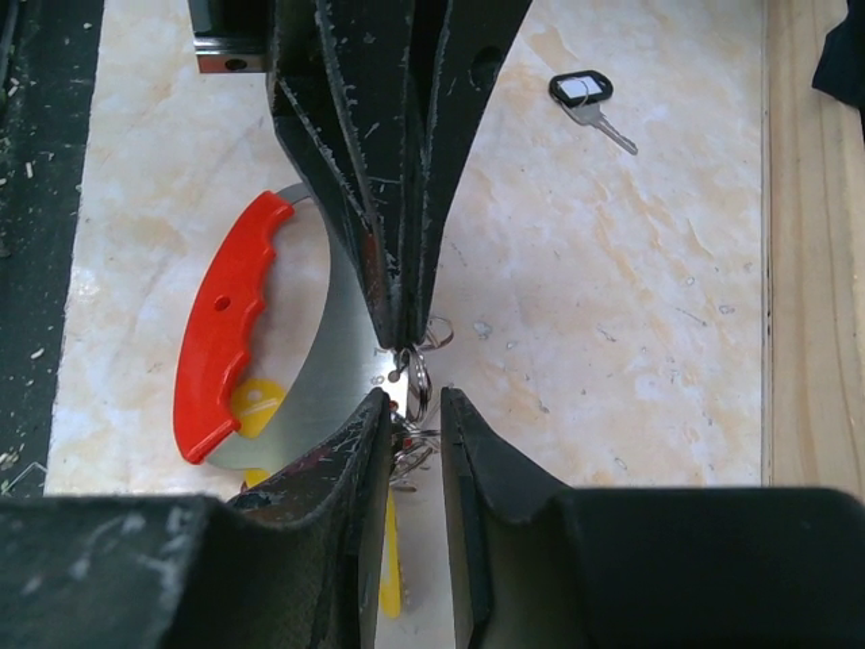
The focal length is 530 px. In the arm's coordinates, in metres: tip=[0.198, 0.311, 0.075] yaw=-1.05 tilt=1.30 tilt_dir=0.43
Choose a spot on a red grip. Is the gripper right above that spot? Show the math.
Red grip: pixel (230, 300)
Going straight down, the gripper lands at: (407, 411)
Gap right in the picture ≈ -0.059 m
Gap up in the picture ≈ 0.049 m
Picture right, in the arm's axes = (cos(yaw), sin(yaw)) = (cos(-1.05), sin(-1.05)) = (0.498, -0.867)
Picture up, in the arm's axes = (-sin(yaw), cos(yaw)) = (0.867, 0.498)
Move = gap right × picture right + gap up × picture up = -0.059 × (0.498, -0.867) + 0.049 × (0.867, 0.498) = (0.013, 0.076) m
Goal = tip + move = (0.198, 0.311) + (0.013, 0.076) = (0.211, 0.387) m
Distance to move = √(0.013² + 0.076²) = 0.077 m
Lined up (within 0.02 m)? 0.077 ≥ 0.02, so no
